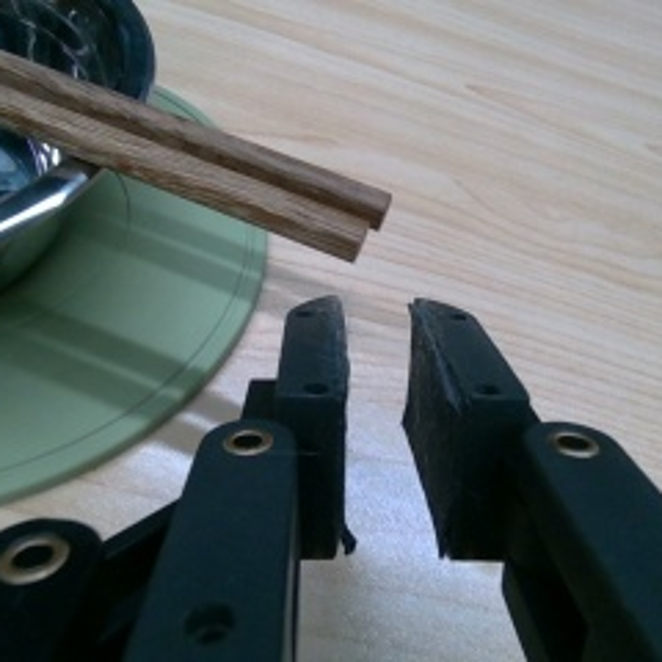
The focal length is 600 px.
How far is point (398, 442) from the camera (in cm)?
14.6
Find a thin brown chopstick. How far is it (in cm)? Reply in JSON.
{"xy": [291, 197], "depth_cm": 11.2}
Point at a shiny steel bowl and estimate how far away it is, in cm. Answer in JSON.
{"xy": [1, 177], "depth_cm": 16.0}
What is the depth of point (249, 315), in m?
0.158
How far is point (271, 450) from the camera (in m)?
0.069
